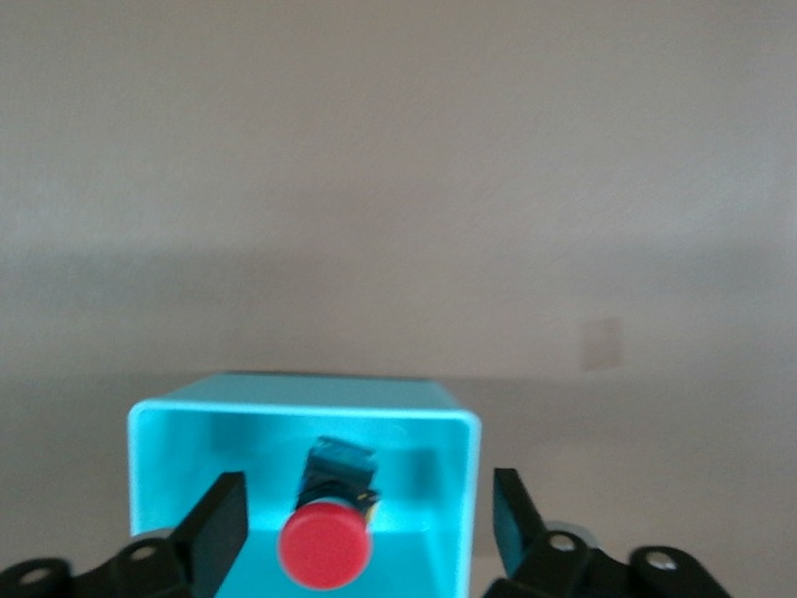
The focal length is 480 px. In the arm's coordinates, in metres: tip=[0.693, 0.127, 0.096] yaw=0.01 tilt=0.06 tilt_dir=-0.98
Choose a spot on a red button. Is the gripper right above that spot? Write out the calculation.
Red button: at (325, 538)
Where the gripper would land: (377, 391)
Error right in the image ≈ -0.020 m
Error up in the image ≈ -0.035 m
Image right, in the arm's axes = (cos(yaw), sin(yaw)) = (cos(0.01), sin(0.01)) = (1.000, 0.010)
Image up, in the arm's axes = (-sin(yaw), cos(yaw)) = (-0.010, 1.000)
Move = error right · image right + error up · image up = -0.020 · (1.000, 0.010) + (-0.035) · (-0.010, 1.000) = (-0.020, -0.035) m
Target = tip + move = (0.693, 0.127) + (-0.020, -0.035) = (0.673, 0.092) m
Length of the move = √((-0.020)² + (-0.035)²) = 0.040 m
Lined up (within 0.02 m)? 0.040 ≥ 0.02, so no
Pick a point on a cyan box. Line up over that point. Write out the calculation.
Cyan box: at (255, 424)
Where the gripper would land: (377, 391)
Error right in the image ≈ -0.067 m
Error up in the image ≈ -0.016 m
Image right, in the arm's axes = (cos(yaw), sin(yaw)) = (cos(0.01), sin(0.01)) = (1.000, 0.010)
Image up, in the arm's axes = (-sin(yaw), cos(yaw)) = (-0.010, 1.000)
Move = error right · image right + error up · image up = -0.067 · (1.000, 0.010) + (-0.016) · (-0.010, 1.000) = (-0.067, -0.017) m
Target = tip + move = (0.693, 0.127) + (-0.067, -0.017) = (0.626, 0.110) m
Length of the move = √((-0.067)² + (-0.017)²) = 0.069 m
Lined up to begin with (within 0.02 m)? 0.069 ≥ 0.02, so no
